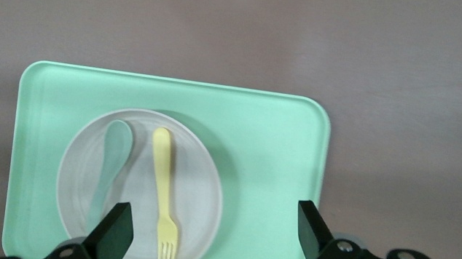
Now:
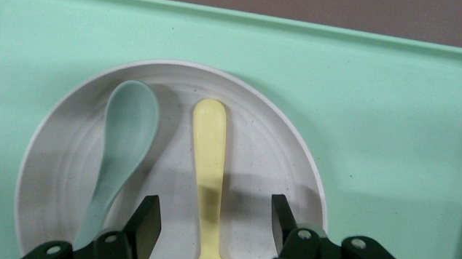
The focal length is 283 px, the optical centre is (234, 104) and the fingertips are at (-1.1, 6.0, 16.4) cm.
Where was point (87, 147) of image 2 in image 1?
[94, 157]
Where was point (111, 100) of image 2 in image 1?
[106, 130]
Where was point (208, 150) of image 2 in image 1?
[161, 156]
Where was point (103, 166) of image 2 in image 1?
[103, 167]
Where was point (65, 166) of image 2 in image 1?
[82, 168]
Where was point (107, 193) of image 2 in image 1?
[106, 182]
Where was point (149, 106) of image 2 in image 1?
[127, 134]
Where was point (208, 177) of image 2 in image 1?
[161, 172]
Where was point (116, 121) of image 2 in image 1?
[110, 142]
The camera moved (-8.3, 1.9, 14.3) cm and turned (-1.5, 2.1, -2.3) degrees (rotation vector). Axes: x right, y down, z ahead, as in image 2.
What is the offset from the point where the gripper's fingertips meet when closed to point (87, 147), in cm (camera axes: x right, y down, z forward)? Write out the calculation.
In image 1: (94, 157)
Lens distortion: small
Without the rotation = (94, 157) rotated by (1.5, -2.1, 2.3) degrees = (80, 144)
Disparity in x = 80 − 87 = -7 px, too small to triangulate
Estimated depth ≈ 19.7 cm
Right of the camera = (x − centre x) × depth ÷ focal length = (87 − 234) × 19.7 ÷ 283 = -10.2 cm
Down from the camera = (y − centre y) × depth ÷ focal length = (147 − 104) × 19.7 ÷ 283 = 3.0 cm
Offset = (right, down, depth) − fingertips = (-10.2, 3.0, 19.7) − (-1.1, 6.0, 16.4) = (-9.1, -3.0, 3.3) cm
Between the fingers? no
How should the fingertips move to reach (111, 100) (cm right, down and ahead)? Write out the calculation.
In image 1: (106, 130)
Lens distortion: small
Without the rotation = (106, 130) rotated by (1.5, -2.1, 2.3) degrees = (93, 117)
Disparity in x = 93 − 111 = -18 px
Pixels from centre = 93 − 234 = -141 px
Depth = (focal length × move right − pixels from centre × move ahead) ÷ disparity = (283 × (-8.3) − (-141) × 14.3) ÷ (-18) = (-2348.9 − (-2016.3)) ÷ (-18) = -332.6 ÷ (-18) = 18.5 cm
Right of the camera = (x − centre x) × depth ÷ focal length = (111 − 234) × 18.5 ÷ 283 = -8.0 cm
Down from the camera = (y − centre y) × depth ÷ focal length = (100 − 104) × 18.5 ÷ 283 = -0.3 cm
Offset = (right, down, depth) − fingertips = (-8.0, -0.3, 18.5) − (-1.1, 6.0, 16.4) = (-6.9, -6.3, 2.1) cm
Between the fingers? no
